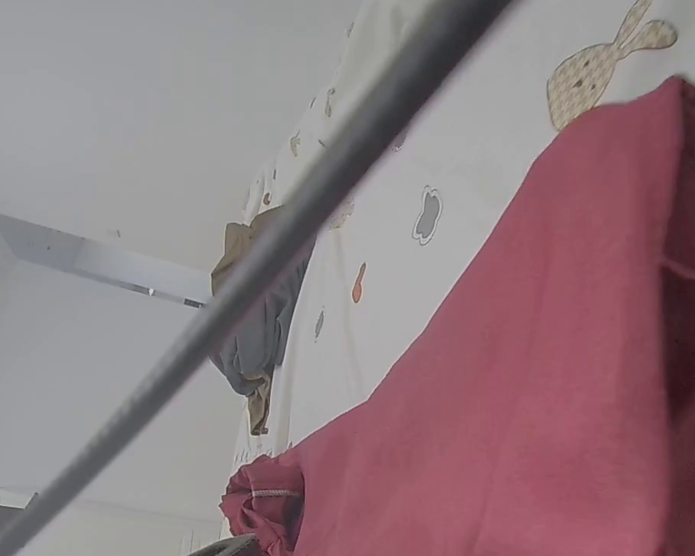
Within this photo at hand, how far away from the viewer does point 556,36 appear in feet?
0.682

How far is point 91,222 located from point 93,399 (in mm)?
1497

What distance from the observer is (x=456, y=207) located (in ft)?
0.852

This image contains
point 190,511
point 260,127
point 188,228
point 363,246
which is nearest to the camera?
point 363,246

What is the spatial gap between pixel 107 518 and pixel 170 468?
64.1cm

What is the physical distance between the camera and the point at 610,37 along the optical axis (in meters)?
0.159

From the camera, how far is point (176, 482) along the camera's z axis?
2.824 m

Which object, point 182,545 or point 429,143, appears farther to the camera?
point 182,545

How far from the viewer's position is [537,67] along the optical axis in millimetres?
218

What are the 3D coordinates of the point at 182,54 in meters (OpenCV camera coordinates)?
(-0.534, -0.703, 1.189)

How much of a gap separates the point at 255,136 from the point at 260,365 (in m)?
0.989

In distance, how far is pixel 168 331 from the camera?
3484 millimetres

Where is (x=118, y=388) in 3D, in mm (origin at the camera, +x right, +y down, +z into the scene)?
(-1892, 818, 3040)

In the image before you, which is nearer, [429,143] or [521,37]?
[521,37]

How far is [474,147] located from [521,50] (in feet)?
0.257

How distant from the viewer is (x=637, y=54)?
13.7 cm

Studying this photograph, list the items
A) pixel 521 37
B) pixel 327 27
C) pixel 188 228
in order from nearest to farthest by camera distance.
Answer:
pixel 521 37 < pixel 327 27 < pixel 188 228

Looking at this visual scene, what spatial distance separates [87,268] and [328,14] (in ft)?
11.382

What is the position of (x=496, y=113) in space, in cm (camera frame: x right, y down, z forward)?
(9.4, -11.2, 24.8)

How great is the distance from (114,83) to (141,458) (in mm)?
2659

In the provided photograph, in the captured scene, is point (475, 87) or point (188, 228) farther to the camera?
point (188, 228)

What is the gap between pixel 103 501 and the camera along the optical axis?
2518 millimetres

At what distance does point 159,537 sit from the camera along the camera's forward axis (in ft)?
7.667
